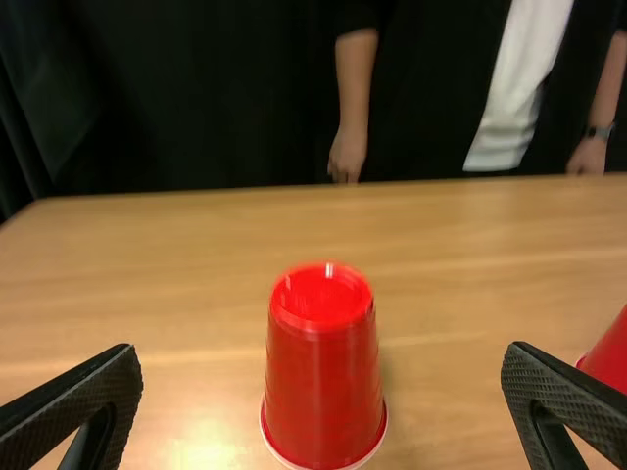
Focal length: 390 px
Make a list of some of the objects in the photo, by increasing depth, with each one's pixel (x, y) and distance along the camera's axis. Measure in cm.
- red plastic cup: [323, 407]; 22.2 cm
- black curtain: [97, 96]; 64.6 cm
- black wristwatch: [595, 132]; 71.1 cm

